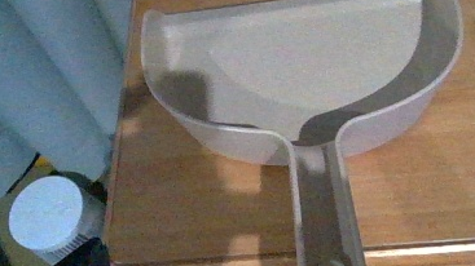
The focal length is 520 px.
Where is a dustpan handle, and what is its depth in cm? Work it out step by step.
Position in the image: (329, 245)
Edge pixels: (298, 258), (362, 251)
Size in the image = sqrt((362 - 298)^2 + (258 - 251)^2) = 64 px
True size ≈ 3.0 cm
Depth = focal length * true size / size in the image = 520 * 3.0 / 64 = 24.4 cm
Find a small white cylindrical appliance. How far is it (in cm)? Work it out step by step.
Position in the image: (53, 216)
Edge pixels: (32, 250), (79, 187)
Size in the image = sqrt((79 - 32)^2 + (250 - 187)^2) = 79 px
True size ≈ 10.5 cm
Depth = focal length * true size / size in the image = 520 * 10.5 / 79 = 69.1 cm
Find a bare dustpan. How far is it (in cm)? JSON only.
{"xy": [303, 81], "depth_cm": 38.3}
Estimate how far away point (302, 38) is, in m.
0.403
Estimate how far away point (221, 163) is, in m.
0.363
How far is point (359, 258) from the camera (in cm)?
23.6
